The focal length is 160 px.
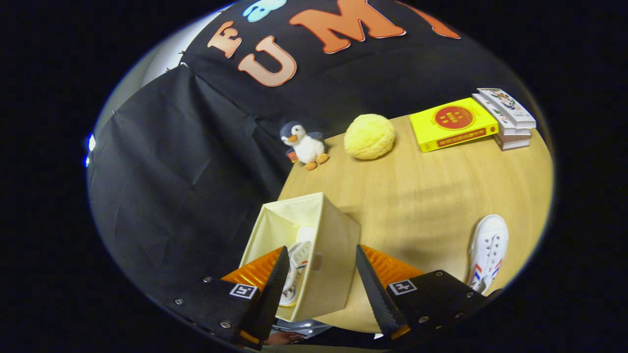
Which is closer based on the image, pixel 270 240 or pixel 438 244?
pixel 438 244

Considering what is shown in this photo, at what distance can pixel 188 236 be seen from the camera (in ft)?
1.968

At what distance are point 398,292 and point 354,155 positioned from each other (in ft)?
1.523

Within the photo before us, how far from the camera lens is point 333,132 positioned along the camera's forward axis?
832mm

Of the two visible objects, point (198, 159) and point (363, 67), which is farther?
point (198, 159)

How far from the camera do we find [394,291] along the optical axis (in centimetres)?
6.3

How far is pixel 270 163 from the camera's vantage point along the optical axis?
1.050 m

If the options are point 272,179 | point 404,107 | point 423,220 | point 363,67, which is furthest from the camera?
point 272,179

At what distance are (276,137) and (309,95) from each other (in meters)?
0.426

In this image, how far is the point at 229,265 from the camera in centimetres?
73.6

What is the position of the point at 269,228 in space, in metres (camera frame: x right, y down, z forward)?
(-0.129, 0.134, 0.383)

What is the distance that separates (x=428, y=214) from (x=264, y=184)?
975mm

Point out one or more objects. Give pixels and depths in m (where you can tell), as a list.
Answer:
- white shoe (294, 274)
- storage box (326, 254): 0.237 m
- small plush penguin (304, 144): 0.606 m
- table (422, 196): 0.319 m
- yellow book (453, 123)
- round yellow fuzzy ball (368, 136): 0.424 m

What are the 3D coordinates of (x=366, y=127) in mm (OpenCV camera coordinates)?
(133, -183, 424)

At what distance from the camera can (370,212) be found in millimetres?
390

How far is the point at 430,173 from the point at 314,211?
0.996 feet

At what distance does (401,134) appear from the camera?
47.2 cm

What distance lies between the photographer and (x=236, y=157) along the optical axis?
90.6cm
